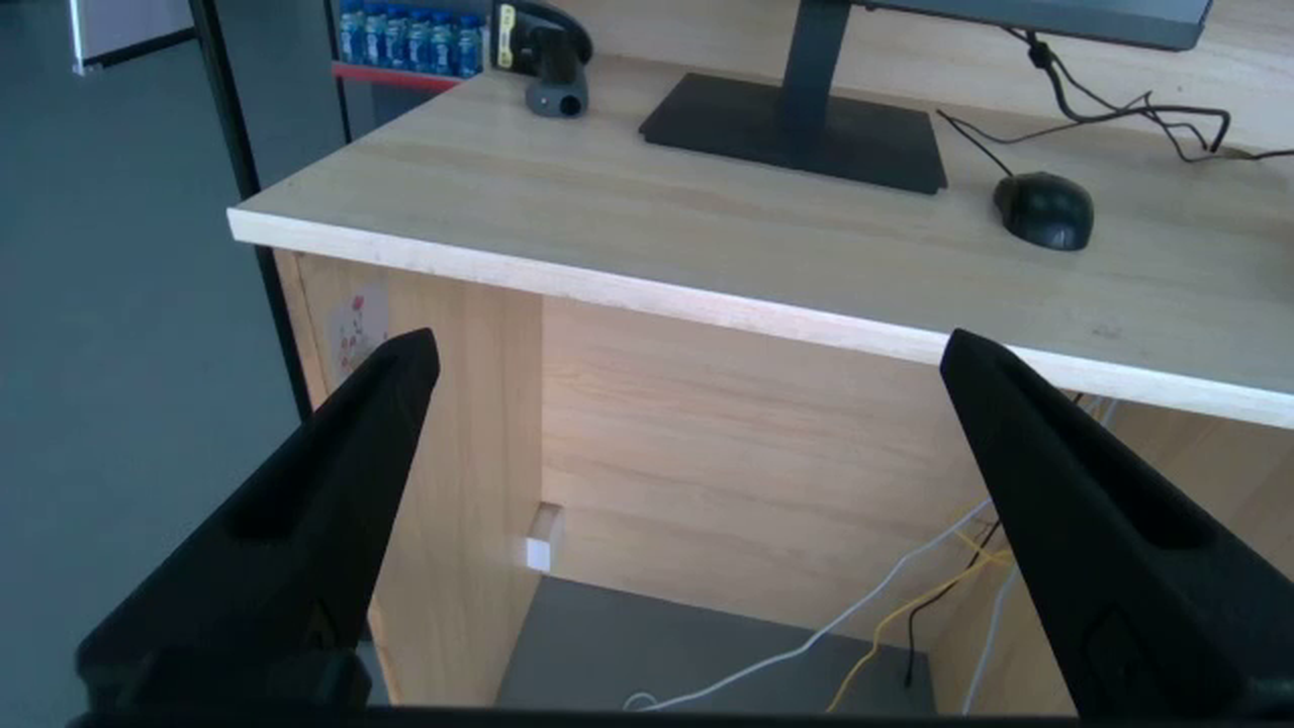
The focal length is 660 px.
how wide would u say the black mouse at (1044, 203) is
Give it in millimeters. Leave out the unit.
66
